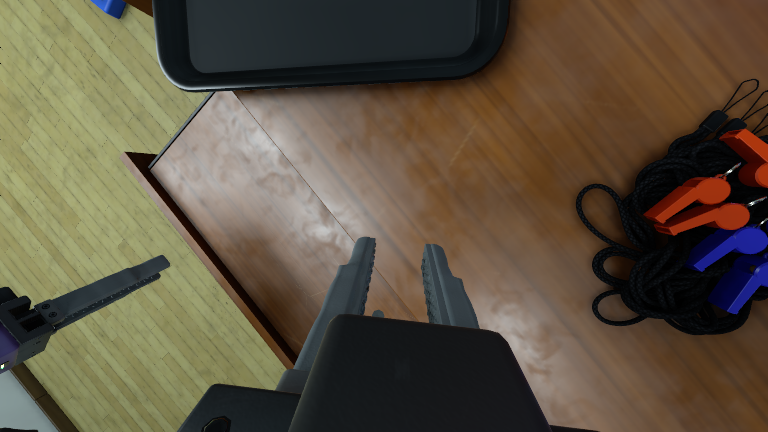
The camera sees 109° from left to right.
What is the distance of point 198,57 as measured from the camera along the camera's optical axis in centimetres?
29.9

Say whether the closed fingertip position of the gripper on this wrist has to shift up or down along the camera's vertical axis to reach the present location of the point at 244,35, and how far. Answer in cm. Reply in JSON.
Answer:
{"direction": "up", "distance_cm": 21.1}

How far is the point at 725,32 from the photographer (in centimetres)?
21.3

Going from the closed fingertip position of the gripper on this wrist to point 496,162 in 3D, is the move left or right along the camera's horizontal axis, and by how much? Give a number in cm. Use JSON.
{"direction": "right", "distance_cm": 9.7}

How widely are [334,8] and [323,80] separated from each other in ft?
0.243

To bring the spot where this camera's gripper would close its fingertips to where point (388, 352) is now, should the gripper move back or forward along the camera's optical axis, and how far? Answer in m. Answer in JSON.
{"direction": "back", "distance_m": 0.126}

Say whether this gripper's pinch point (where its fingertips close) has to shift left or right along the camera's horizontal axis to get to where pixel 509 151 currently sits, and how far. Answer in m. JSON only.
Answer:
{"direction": "right", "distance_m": 0.107}

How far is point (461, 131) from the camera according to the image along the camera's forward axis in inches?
10.21

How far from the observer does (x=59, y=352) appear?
60.35 inches

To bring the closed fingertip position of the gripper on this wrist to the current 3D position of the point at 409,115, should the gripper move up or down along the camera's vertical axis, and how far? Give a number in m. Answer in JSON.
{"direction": "up", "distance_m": 0.121}

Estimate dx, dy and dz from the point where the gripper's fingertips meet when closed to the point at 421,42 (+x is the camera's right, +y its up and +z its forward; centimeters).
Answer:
(2.6, 18.3, 8.6)

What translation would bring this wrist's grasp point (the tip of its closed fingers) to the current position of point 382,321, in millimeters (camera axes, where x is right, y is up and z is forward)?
(-9, 4, -120)

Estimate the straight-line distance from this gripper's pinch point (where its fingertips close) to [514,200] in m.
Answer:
0.151

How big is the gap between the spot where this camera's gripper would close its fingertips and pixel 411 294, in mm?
139

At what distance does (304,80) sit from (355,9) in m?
0.083

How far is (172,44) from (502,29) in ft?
1.084

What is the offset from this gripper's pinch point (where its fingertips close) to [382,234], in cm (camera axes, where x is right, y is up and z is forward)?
(-1.1, 0.3, 12.1)

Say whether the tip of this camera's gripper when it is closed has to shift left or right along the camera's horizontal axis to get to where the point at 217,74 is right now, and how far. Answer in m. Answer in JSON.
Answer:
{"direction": "left", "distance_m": 0.189}

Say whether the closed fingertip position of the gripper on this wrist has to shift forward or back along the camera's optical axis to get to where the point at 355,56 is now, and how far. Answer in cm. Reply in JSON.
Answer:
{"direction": "forward", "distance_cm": 10.0}

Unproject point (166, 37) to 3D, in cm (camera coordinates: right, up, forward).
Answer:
(-22.8, 18.7, 28.7)
